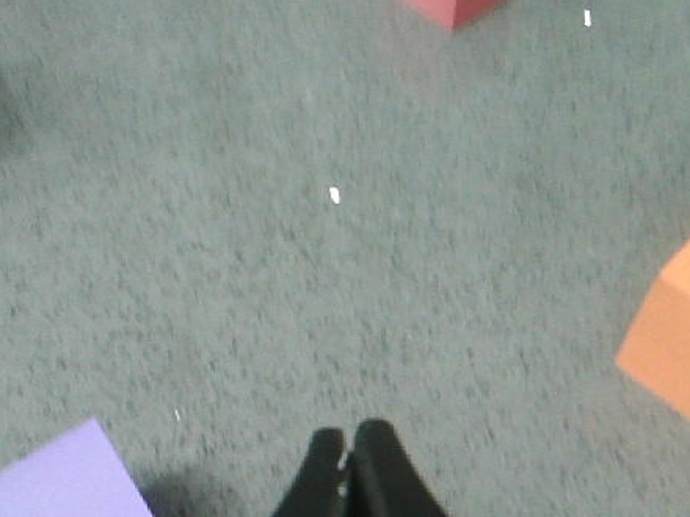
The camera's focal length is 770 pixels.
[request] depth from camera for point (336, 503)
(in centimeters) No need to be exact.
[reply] 9 cm.
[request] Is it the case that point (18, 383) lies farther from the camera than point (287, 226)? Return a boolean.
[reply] False
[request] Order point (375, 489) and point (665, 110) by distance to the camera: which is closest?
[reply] Point (375, 489).
